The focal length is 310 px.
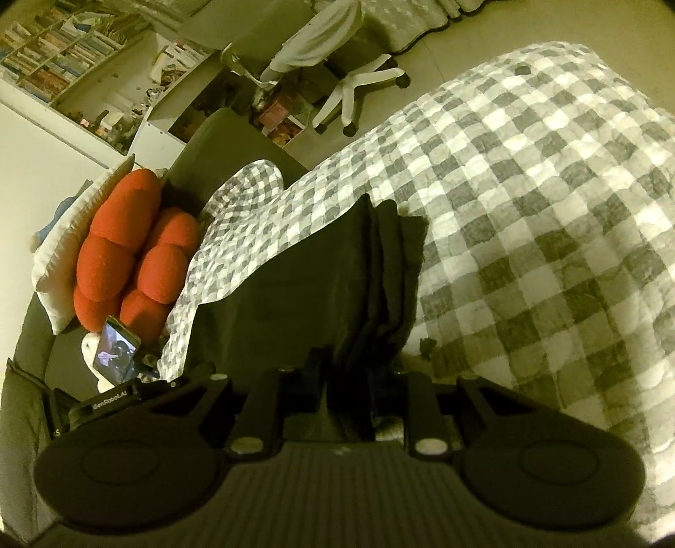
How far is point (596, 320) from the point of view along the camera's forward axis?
0.095 m

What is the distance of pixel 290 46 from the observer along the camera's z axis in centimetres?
95.4

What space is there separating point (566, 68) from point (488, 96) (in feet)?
0.240

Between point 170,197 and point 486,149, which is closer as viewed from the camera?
point 486,149

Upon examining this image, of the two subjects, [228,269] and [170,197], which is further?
[170,197]

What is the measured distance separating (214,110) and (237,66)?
430mm

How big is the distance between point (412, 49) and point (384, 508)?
176.2 cm

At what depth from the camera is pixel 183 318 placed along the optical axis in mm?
421

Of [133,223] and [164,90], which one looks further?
[164,90]

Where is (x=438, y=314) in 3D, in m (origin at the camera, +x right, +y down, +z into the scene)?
(0.051, 0.018, 0.154)

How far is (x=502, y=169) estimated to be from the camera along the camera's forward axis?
0.526 feet

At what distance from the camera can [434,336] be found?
150 millimetres

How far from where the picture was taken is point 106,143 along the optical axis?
98.9 cm

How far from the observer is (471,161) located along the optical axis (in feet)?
0.591

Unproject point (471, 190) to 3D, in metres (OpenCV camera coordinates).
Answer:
(0.080, -0.054, 0.171)

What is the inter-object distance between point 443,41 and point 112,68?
5.993 feet

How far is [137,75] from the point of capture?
129.2cm

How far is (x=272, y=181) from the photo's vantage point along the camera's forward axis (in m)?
0.565

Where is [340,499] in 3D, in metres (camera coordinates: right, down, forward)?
(0.000, 0.037, 0.043)

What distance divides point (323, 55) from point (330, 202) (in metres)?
1.019

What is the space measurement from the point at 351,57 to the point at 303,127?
1.736 ft

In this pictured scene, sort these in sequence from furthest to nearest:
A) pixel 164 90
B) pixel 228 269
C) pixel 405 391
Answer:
pixel 164 90, pixel 228 269, pixel 405 391

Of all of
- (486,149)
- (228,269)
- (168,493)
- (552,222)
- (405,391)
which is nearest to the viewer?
(168,493)
